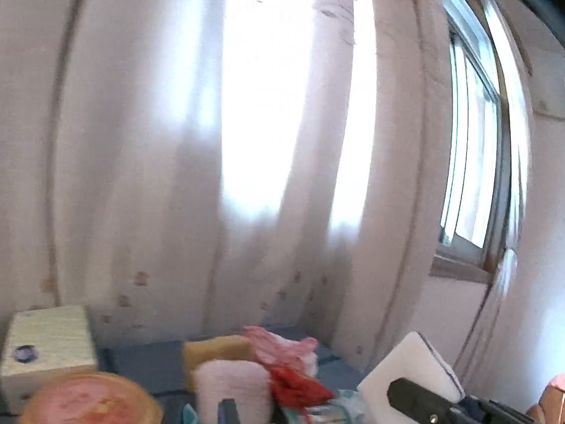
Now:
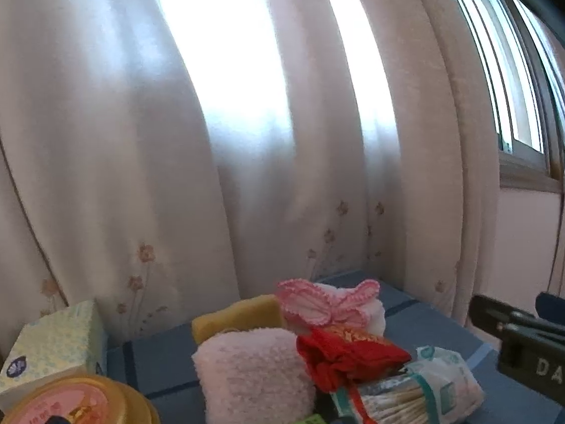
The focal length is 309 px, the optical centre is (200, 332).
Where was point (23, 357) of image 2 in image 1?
[29, 346]
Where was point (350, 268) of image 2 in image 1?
[289, 323]
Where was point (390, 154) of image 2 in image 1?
[346, 240]
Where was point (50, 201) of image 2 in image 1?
[78, 209]
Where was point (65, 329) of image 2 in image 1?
[65, 328]
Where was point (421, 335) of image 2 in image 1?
[341, 382]
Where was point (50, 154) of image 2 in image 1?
[93, 168]
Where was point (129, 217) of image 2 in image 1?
[139, 245]
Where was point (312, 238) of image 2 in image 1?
[267, 293]
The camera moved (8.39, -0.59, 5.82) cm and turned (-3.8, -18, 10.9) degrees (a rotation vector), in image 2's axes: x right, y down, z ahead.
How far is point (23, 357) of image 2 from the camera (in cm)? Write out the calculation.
Match in image 1: (29, 346)
Lens distortion: too large to triangulate
Depth ≈ 23.8 cm
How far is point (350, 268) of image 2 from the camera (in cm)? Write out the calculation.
Match in image 1: (289, 323)
Lens distortion: too large to triangulate
Depth ≈ 36.2 cm
